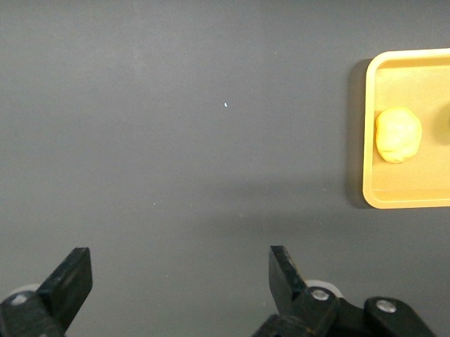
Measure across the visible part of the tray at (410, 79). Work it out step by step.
True size ≈ 26.3 cm
Edges: (406, 51), (406, 207)
Size in the image = 207 − 51 = 156 px
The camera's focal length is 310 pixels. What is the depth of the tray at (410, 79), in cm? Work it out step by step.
Depth = focal length × true size / size in the image = 310 × 26.3 / 156 = 52.3 cm
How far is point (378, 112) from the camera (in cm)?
52.6
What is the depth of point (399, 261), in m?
0.568
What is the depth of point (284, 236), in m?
0.566
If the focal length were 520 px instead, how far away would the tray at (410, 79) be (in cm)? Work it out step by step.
Depth = focal length × true size / size in the image = 520 × 26.3 / 156 = 87.7 cm
